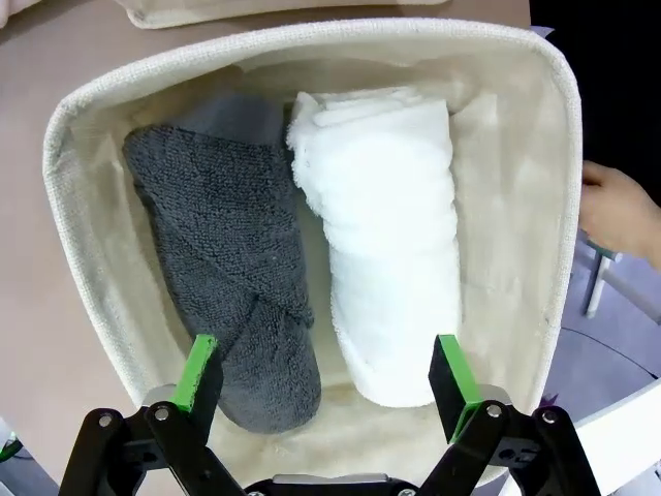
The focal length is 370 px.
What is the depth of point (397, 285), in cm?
20.3
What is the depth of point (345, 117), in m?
0.163
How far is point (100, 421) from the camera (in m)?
0.082
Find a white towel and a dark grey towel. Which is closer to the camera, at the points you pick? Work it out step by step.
White towel: at (387, 269), depth ≈ 20.0 cm
Dark grey towel: at (227, 279), depth ≈ 17.9 cm
Depths: 17.9 < 20.0
Answer: dark grey towel
